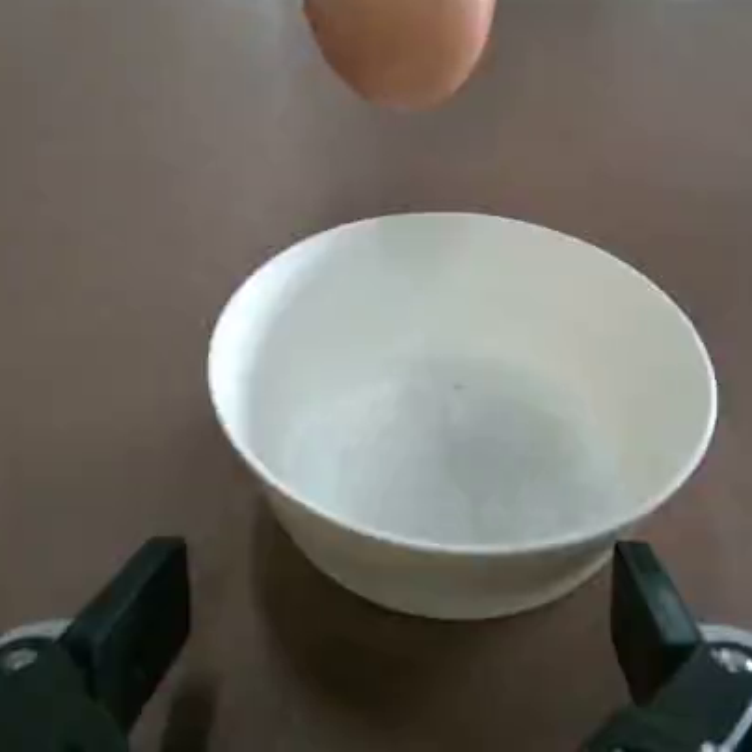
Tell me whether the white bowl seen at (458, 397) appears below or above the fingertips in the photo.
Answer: above
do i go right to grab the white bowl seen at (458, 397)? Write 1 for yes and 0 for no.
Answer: 1
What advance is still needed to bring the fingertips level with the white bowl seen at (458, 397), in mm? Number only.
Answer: 67
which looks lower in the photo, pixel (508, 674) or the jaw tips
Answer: pixel (508, 674)
